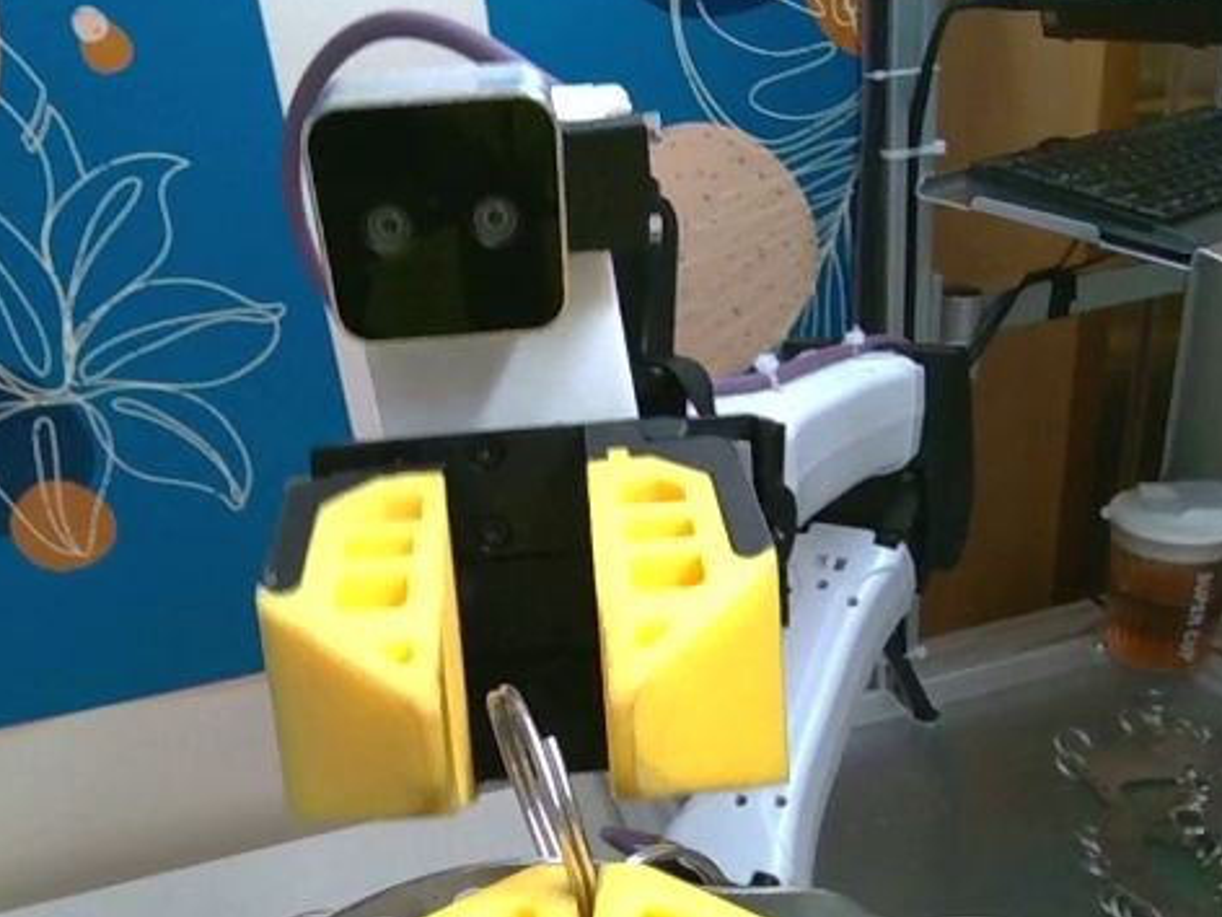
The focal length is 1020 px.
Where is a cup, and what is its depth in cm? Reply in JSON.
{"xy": [1179, 532], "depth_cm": 73.9}
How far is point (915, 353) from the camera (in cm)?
49.7
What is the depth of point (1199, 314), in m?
2.480
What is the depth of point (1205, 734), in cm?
71.2
